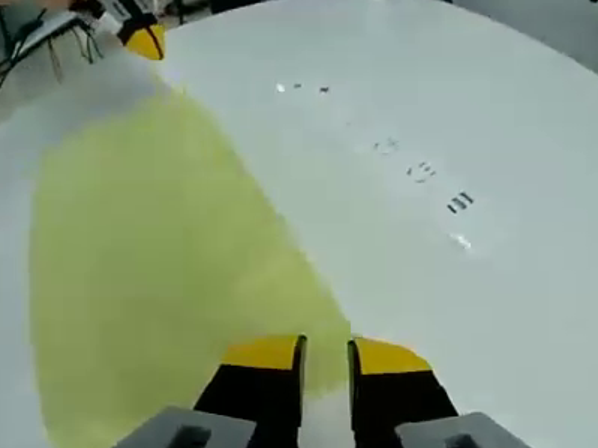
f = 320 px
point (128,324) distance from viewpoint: 18.1 cm.
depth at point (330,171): 26.0 cm.
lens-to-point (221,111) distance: 33.1 cm.
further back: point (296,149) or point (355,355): Point (296,149).
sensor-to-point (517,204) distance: 22.1 cm.
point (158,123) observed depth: 32.7 cm.
